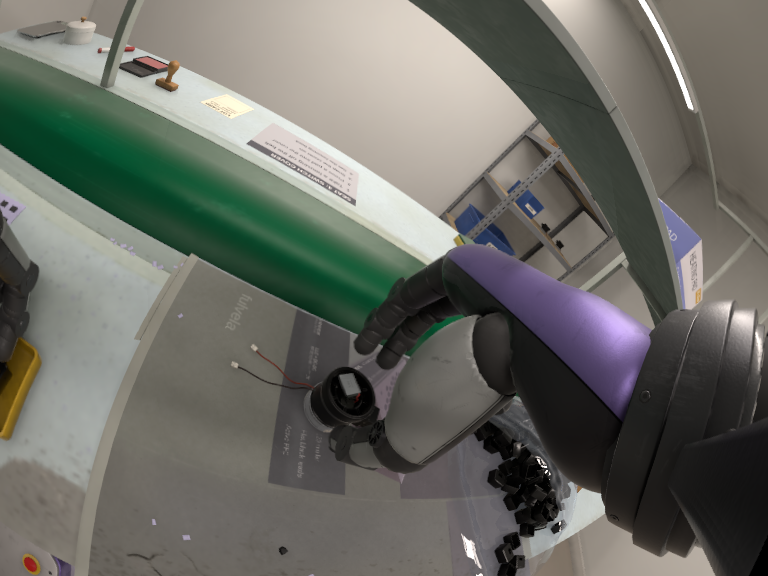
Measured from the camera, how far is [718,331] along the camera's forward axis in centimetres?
4.3

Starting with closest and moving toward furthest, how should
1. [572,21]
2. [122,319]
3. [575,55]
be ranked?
1. [575,55]
2. [122,319]
3. [572,21]

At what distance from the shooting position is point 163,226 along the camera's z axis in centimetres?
31.9

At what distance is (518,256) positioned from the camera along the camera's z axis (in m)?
2.442

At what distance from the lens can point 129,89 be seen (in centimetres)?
40.2

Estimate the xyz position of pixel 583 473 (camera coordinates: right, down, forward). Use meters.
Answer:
(0.068, 0.063, 0.073)

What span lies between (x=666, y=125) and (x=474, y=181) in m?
1.915

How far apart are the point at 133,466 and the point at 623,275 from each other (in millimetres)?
3078

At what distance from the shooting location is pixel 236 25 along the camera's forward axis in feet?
3.744

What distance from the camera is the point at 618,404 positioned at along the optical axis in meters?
0.064

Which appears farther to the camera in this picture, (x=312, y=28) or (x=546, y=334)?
(x=312, y=28)

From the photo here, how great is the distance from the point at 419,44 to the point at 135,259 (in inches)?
70.88

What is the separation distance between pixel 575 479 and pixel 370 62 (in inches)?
75.51

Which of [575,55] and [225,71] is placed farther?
[225,71]

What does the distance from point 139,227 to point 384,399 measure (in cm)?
40.0

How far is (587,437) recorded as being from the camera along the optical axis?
69 millimetres

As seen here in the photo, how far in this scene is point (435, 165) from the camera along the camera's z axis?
1886 millimetres

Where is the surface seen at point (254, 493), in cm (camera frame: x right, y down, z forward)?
(-11.8, 18.8, 21.3)

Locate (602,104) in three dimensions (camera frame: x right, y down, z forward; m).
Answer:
(0.205, -0.172, 0.193)

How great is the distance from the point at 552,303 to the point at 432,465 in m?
0.350

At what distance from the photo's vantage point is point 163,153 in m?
0.386

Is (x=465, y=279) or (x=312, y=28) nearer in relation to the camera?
(x=465, y=279)

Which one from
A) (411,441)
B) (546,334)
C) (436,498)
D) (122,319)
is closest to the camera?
(546,334)
